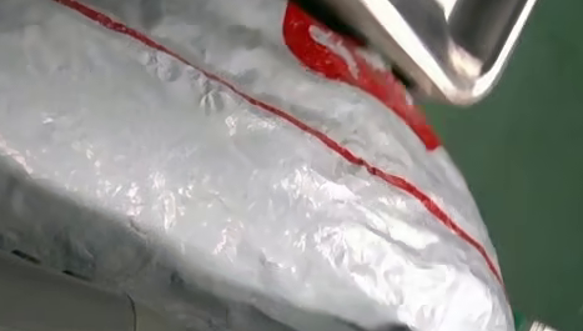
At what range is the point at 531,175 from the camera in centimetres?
51.4

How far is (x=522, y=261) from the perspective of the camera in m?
0.547

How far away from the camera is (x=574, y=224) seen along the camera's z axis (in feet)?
1.922

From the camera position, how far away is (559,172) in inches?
21.33
